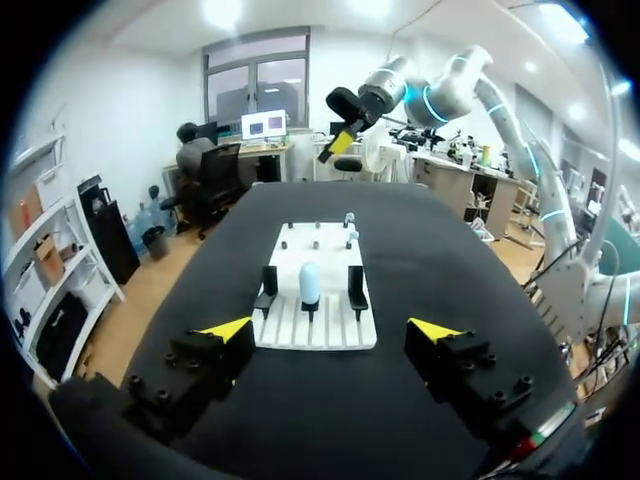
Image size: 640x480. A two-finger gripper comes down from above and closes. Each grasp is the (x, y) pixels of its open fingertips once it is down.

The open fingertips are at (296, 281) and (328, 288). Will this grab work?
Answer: Yes

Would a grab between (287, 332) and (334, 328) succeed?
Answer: No

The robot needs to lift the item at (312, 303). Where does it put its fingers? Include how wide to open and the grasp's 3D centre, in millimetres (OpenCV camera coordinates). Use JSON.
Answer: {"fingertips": [[291, 293], [327, 293]], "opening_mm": 44, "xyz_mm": [-24, 60, 254]}

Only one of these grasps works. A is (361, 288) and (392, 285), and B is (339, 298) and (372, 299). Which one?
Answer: B

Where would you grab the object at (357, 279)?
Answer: [[339, 298], [371, 297]]

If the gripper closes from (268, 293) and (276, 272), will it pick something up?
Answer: No

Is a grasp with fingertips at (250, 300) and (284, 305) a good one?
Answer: Yes

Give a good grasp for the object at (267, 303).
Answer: [[255, 285], [285, 291]]

